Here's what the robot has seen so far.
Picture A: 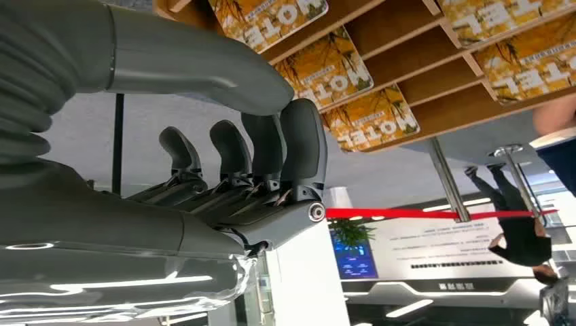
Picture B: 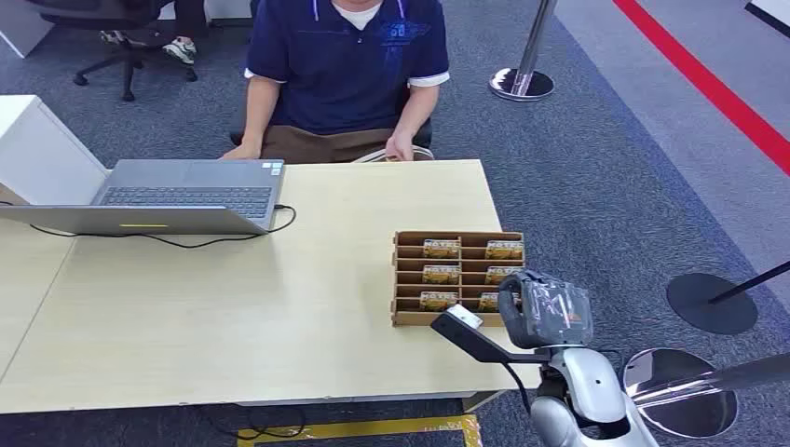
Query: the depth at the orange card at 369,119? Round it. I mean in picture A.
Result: 23 centimeters
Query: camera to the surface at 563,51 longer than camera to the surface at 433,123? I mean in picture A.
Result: no
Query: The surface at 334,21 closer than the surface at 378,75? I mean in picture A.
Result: yes
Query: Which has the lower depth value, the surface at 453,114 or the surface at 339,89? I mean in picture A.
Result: the surface at 339,89
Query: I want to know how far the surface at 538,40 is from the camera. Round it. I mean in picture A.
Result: 18 centimeters
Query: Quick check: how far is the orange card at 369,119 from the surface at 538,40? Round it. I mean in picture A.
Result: 11 centimeters
